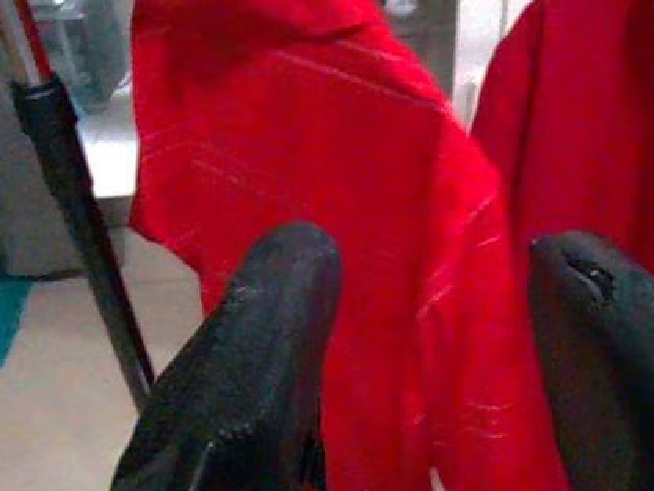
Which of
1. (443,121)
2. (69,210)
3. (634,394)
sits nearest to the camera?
(634,394)

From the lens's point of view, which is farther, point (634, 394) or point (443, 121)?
point (443, 121)

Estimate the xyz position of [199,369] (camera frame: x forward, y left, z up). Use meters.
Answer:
(0.067, 0.013, -0.013)

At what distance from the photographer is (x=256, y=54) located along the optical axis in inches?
12.13

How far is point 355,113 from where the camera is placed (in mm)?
291

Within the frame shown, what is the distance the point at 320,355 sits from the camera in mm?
84

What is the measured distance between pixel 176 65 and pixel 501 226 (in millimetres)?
201

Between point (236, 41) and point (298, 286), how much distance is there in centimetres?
25.7

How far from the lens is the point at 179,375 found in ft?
0.22

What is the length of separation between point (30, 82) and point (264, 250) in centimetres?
33.0

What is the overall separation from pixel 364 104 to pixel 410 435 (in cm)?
18.5

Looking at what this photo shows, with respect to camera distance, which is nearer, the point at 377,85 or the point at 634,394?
the point at 634,394

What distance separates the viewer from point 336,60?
28.2cm

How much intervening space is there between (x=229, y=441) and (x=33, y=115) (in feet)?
1.20

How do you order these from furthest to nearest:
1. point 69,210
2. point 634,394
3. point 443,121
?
1. point 69,210
2. point 443,121
3. point 634,394

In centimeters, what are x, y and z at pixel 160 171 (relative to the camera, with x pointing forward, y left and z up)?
(41.4, 10.6, 4.8)

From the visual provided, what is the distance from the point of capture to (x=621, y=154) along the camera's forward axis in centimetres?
30.0

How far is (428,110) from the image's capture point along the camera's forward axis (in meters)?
0.27

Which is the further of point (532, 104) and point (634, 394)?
point (532, 104)

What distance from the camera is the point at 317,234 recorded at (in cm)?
9.4

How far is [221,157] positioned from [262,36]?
9.2 centimetres

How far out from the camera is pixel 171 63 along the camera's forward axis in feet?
1.17

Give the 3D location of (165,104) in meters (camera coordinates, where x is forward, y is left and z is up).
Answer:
(0.379, 0.095, 0.084)
